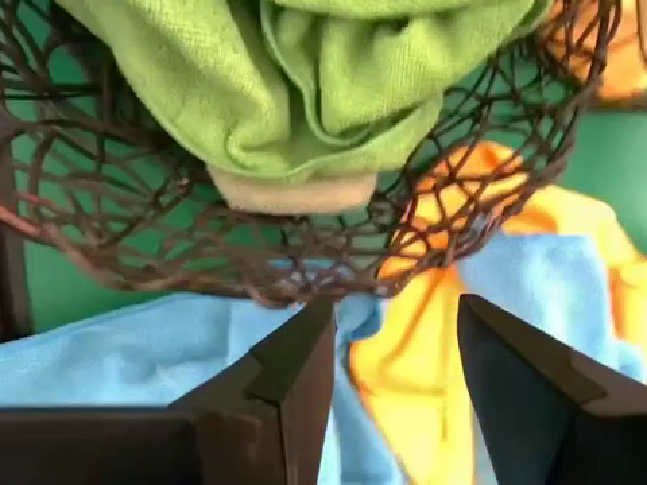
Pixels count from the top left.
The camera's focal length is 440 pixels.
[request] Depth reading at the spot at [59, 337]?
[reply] I'd estimate 21.6 cm.
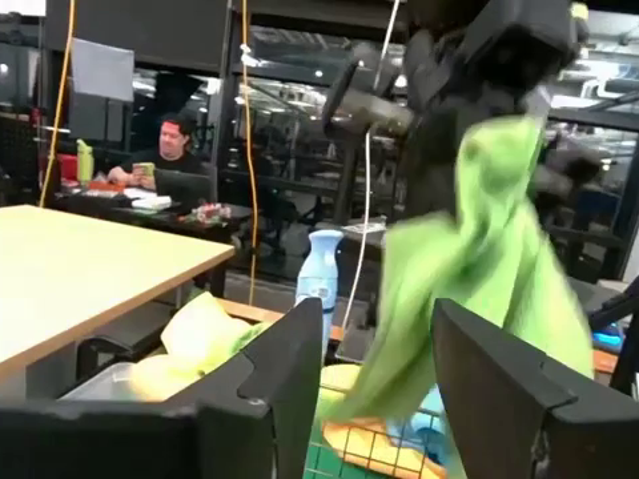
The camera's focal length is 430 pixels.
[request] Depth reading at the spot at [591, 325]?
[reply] I'd estimate 64.3 cm.
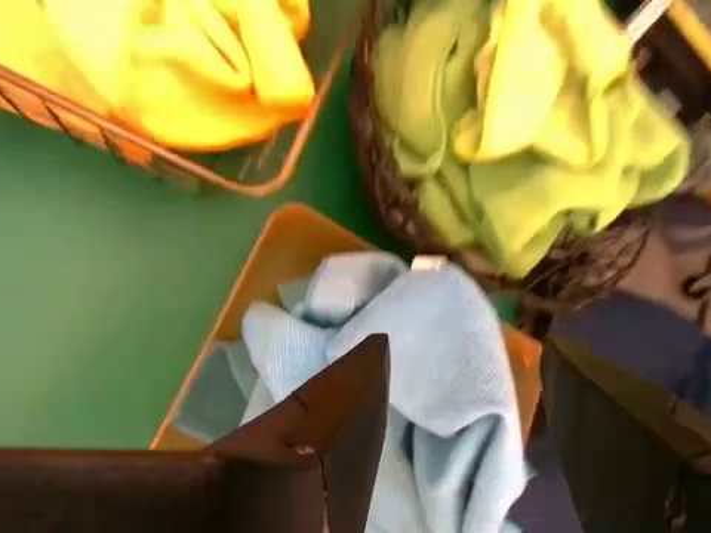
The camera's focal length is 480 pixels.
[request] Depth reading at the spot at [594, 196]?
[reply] I'd estimate 30.7 cm.
